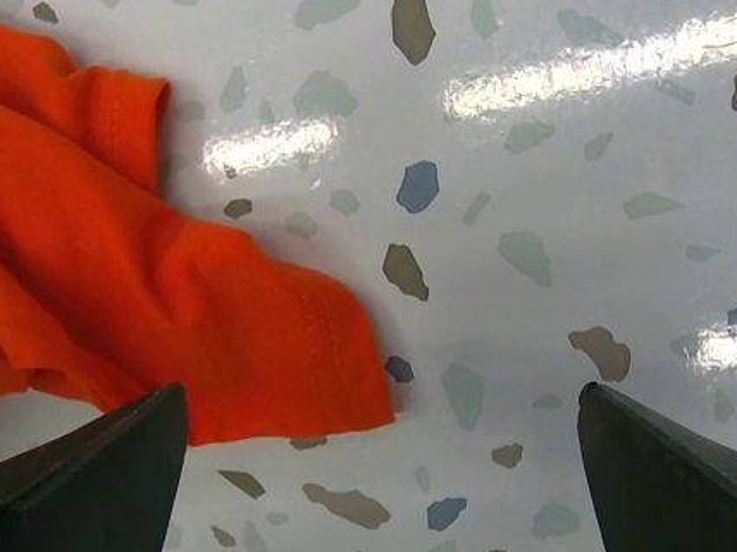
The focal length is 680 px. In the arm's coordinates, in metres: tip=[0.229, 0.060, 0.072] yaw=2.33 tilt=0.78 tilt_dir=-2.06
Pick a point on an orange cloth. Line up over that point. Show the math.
Orange cloth: pixel (7, 257)
Going straight down, the gripper lands at: (445, 349)
Offset right in the image ≈ -0.129 m
Offset up in the image ≈ 0.028 m
Image right, in the arm's axes = (cos(yaw), sin(yaw)) = (cos(2.33), sin(2.33)) = (-0.688, 0.725)
Image up, in the arm's axes = (-sin(yaw), cos(yaw)) = (-0.725, -0.688)
Move = offset right × image right + offset up × image up = -0.129 × (-0.688, 0.725) + 0.028 × (-0.725, -0.688) = (0.068, -0.113) m
Goal = tip + move = (0.229, 0.060) + (0.068, -0.113) = (0.297, -0.053) m
Distance to move = √(0.068² + (-0.113)²) = 0.132 m
Lined up to begin with (within 0.02 m)? 0.132 ≥ 0.02, so no
